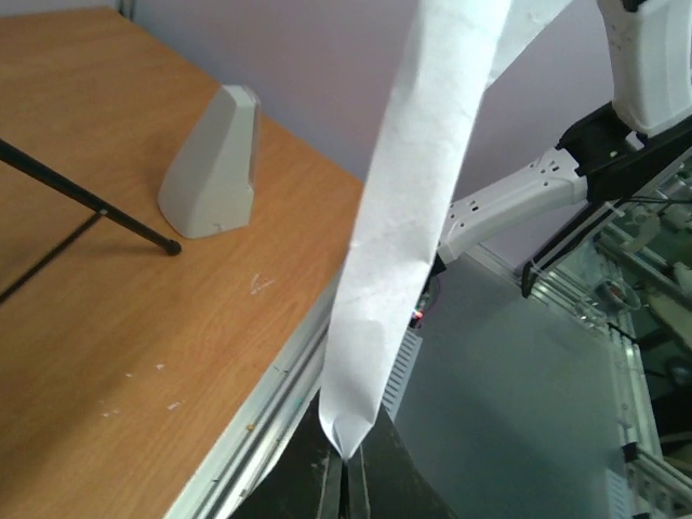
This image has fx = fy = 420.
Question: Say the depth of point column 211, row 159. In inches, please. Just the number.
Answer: 20.0

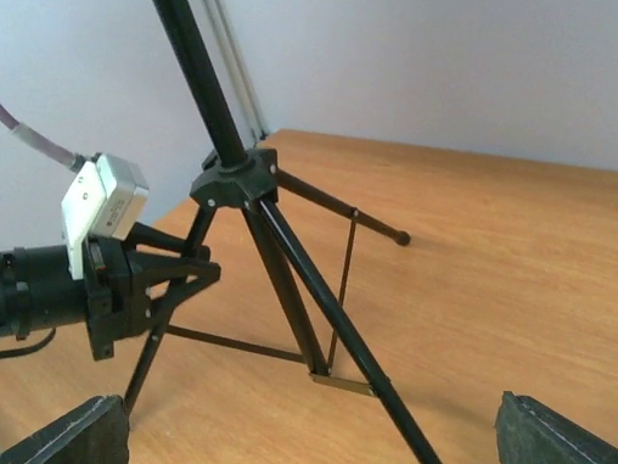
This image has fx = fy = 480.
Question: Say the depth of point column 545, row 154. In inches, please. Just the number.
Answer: 26.1

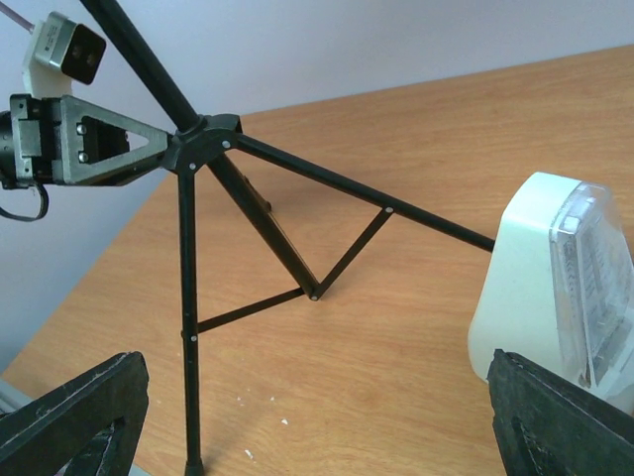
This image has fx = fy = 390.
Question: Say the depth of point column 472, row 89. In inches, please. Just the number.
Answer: 24.3

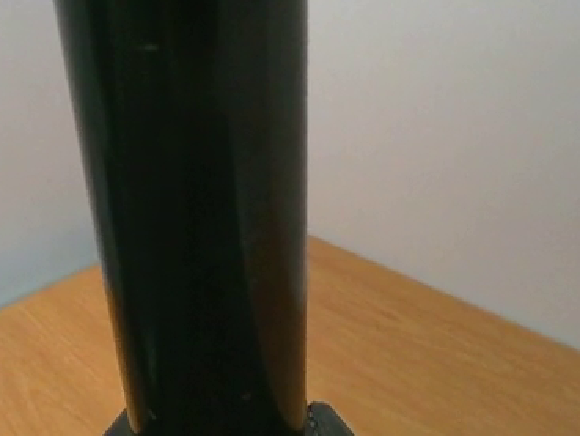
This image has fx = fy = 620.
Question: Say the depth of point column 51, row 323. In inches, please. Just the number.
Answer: 23.6

